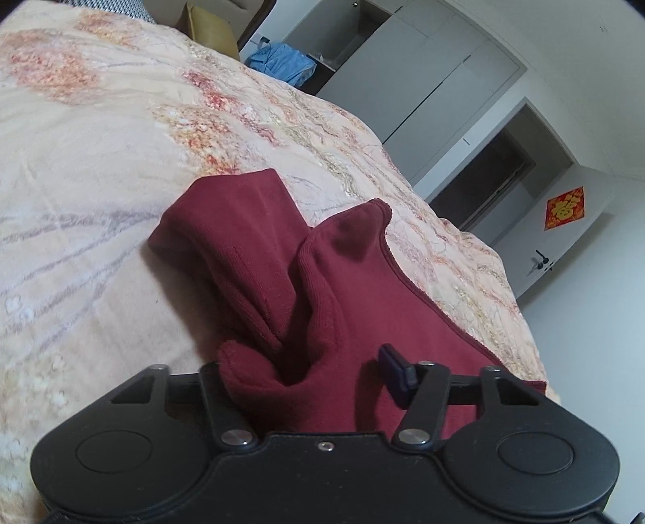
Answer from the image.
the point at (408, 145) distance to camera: 8.4 ft.
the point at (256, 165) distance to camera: 1.0 ft.
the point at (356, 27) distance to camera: 8.4 ft.
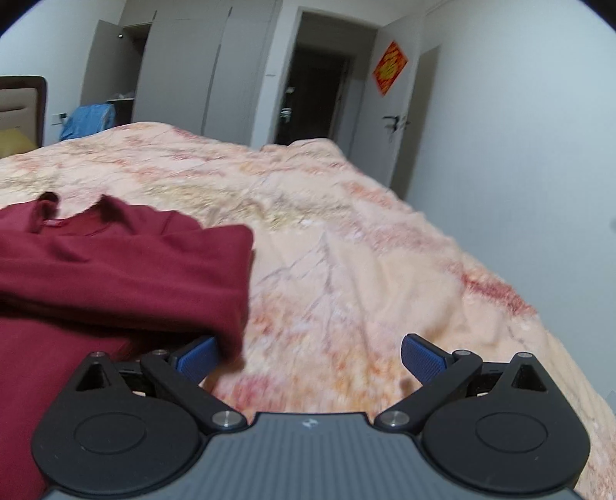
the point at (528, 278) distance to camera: 3.7 ft.
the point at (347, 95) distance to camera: 11.4 ft.
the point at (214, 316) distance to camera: 0.4 ft.
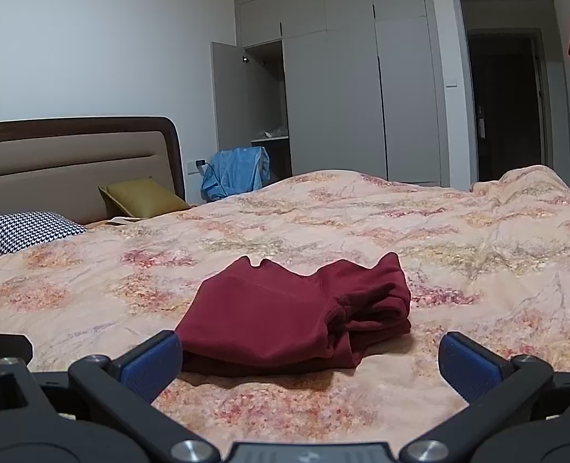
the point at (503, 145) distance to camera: 12.9 ft.
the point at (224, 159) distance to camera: 10.2 ft.
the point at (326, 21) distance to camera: 10.0 ft.
